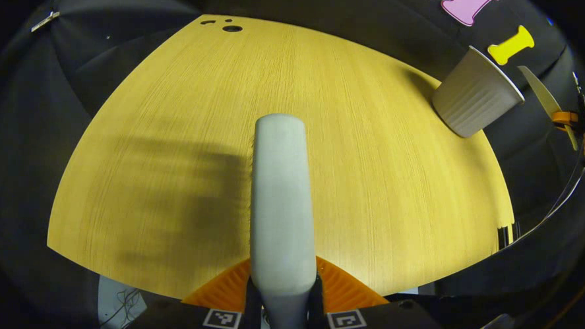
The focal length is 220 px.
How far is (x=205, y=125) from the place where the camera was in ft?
0.86

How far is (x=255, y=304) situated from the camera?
8.2 cm

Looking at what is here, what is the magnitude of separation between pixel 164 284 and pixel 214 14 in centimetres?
75.8

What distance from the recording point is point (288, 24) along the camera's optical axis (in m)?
0.52

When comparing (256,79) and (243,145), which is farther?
(256,79)

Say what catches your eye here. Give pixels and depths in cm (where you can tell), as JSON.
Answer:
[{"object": "dustpan", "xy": [542, 101]}, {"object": "white ribbed bin", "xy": [474, 95]}, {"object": "pale broom", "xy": [281, 200], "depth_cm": 11.8}, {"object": "yellow wooden counter", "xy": [177, 141], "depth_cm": 23.8}]

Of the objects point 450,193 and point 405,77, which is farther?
point 405,77

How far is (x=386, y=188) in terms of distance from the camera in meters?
0.29

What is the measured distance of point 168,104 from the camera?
26.1 cm

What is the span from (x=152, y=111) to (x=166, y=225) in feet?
0.62

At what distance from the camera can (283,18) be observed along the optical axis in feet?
1.63

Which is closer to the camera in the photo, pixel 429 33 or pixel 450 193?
pixel 450 193

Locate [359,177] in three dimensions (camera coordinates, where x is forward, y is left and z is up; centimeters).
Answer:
(28.5, -9.4, -2.0)

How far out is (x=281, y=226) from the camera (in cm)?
11.0

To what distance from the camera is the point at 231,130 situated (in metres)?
0.27

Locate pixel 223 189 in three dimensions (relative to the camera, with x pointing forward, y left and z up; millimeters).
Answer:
(224, 76, -32)

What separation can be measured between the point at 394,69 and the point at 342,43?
18.4 cm

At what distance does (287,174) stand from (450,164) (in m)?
0.43
